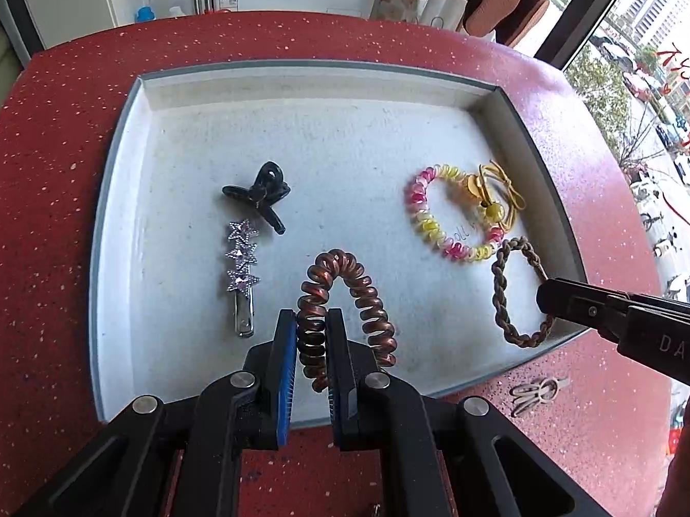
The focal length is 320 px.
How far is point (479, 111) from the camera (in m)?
0.24
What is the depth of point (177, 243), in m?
0.17
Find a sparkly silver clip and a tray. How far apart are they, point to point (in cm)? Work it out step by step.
Sparkly silver clip: pixel (241, 232), depth: about 16.7 cm
Tray: pixel (349, 132), depth: about 20.8 cm
Gap across the image: about 9.4 cm
Depth gap = 20.8 - 16.7 = 4.1 cm
Distance = sqrt(gap across the image^2 + depth gap^2) = sqrt(9.4^2 + 4.1^2) = 10.3 cm
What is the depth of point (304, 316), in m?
0.11
